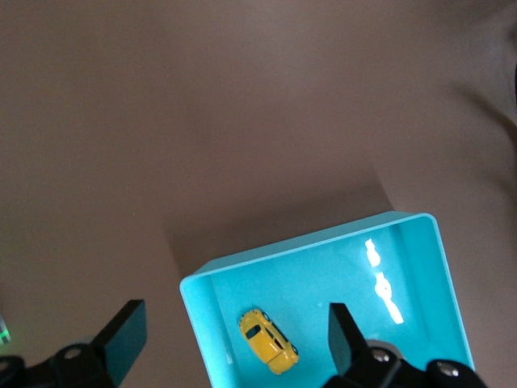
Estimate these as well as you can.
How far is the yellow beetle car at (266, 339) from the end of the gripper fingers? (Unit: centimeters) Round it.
33cm

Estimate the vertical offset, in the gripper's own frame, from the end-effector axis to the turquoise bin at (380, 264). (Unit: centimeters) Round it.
down by 8cm

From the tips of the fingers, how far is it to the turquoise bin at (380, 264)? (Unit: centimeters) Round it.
37cm

